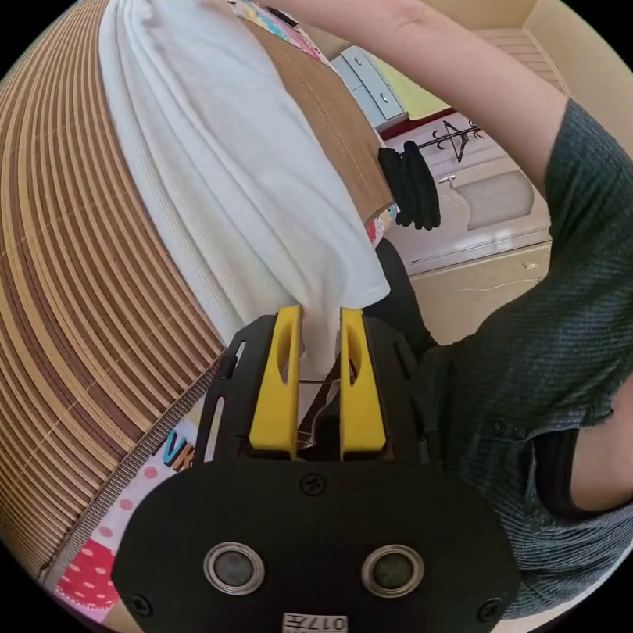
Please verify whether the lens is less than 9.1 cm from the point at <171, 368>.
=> no
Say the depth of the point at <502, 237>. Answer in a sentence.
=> The point at <502, 237> appears at a camera distance of 161.8 cm.
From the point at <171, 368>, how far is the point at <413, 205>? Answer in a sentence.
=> The real-world distance between the point at <171, 368> and the point at <413, 205> is approximately 90.6 cm.
